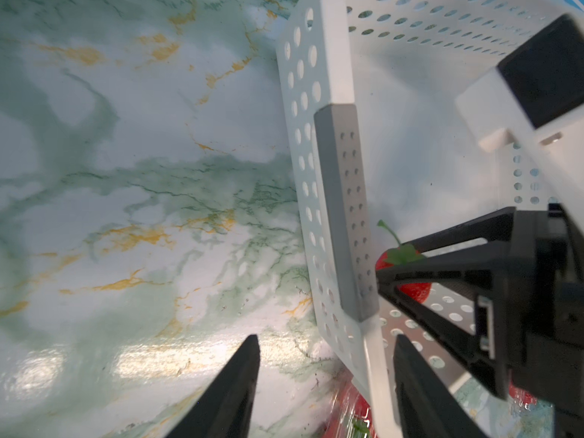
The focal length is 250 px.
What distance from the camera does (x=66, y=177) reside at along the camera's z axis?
12.8cm

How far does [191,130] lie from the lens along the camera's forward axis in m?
0.15

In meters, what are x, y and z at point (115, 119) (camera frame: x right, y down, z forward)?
(-0.085, -0.046, 0.133)

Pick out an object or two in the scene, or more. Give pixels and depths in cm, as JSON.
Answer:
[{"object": "container", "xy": [351, 415], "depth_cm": 19.5}]

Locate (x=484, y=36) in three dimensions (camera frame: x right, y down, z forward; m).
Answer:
(0.170, -0.151, 0.197)

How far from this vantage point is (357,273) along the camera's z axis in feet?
0.38

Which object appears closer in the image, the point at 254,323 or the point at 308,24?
the point at 308,24

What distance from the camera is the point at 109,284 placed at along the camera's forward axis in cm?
14.0

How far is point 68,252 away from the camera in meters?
0.13

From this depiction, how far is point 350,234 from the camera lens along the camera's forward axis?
0.367 ft

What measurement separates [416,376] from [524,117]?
102 millimetres

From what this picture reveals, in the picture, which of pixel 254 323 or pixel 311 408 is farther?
pixel 311 408

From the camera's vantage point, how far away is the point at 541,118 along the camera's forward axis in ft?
0.29

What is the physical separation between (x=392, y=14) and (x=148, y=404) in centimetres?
26.3

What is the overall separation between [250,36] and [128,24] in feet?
0.20

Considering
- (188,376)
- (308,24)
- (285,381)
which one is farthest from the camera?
(285,381)

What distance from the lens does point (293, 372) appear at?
7.50 inches

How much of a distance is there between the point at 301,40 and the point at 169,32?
0.07 m
